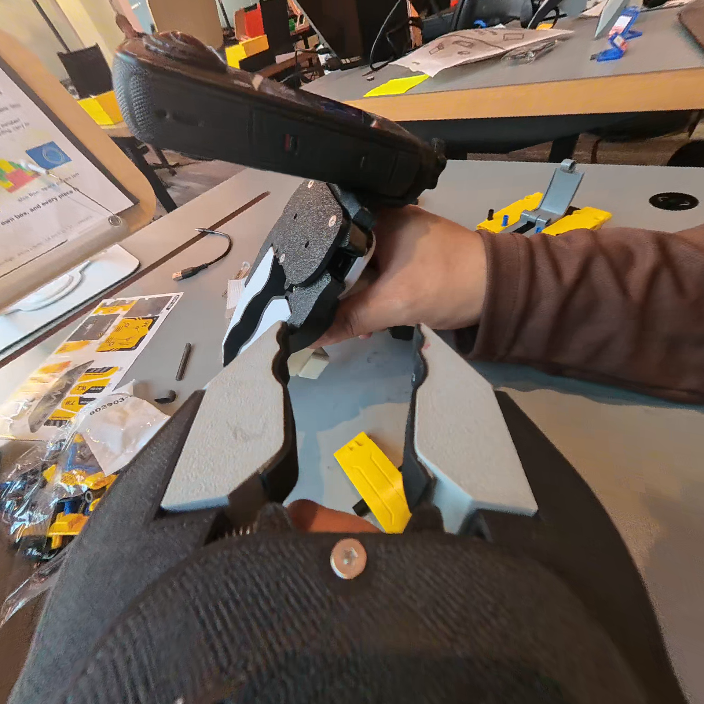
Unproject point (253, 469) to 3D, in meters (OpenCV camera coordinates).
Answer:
(-0.023, 0.027, 0.068)

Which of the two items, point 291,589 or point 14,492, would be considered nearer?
point 291,589

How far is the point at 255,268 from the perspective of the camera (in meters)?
0.212

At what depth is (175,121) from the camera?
0.315ft

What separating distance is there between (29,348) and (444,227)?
1.590 feet

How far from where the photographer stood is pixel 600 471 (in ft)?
0.513

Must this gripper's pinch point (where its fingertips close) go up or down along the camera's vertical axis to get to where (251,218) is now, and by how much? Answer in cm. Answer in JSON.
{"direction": "up", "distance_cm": 19.5}

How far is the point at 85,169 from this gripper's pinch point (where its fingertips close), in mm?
429

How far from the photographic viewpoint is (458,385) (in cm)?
9.3

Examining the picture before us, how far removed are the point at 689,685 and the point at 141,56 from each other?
0.280 m

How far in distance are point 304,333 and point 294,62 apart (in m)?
2.208

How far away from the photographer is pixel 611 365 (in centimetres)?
16.3

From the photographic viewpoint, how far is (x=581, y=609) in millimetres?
46

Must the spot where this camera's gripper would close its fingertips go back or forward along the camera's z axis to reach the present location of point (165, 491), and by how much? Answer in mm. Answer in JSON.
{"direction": "back", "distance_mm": 89}

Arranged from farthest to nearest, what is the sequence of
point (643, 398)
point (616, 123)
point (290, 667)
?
point (616, 123) > point (643, 398) > point (290, 667)

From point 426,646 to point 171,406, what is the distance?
26.3 centimetres

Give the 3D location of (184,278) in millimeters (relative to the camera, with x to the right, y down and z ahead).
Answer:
(-217, -95, 383)

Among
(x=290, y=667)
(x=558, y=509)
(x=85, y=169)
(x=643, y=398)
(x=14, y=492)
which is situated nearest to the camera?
(x=290, y=667)

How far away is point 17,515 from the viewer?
18.9 centimetres

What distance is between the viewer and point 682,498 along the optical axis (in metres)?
0.143

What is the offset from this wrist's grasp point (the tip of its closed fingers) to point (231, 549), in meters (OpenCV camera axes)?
(-0.020, 0.049, -0.101)

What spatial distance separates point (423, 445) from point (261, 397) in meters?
0.048

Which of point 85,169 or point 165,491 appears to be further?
point 85,169

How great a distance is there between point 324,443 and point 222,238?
377 millimetres

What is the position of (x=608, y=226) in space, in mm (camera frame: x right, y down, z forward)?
(242, -118, 279)

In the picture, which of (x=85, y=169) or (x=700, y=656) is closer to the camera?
(x=700, y=656)

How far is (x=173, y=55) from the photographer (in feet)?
0.298
